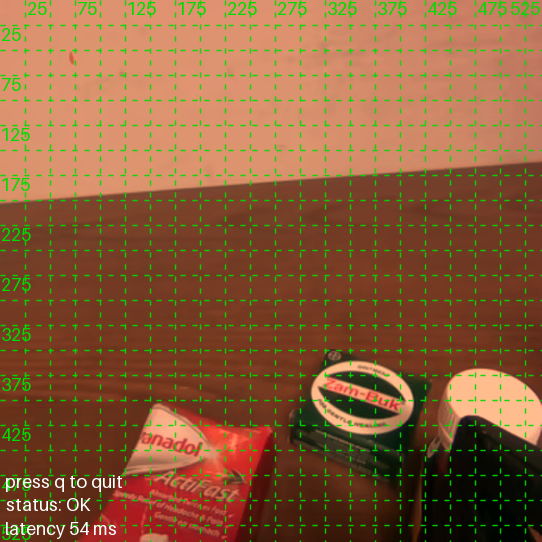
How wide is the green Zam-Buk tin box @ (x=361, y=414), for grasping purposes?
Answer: 6.0 centimeters
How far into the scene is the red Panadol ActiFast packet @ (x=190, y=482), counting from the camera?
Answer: 23.2 centimeters
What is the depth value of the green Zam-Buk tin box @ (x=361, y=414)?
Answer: 26.6 centimeters
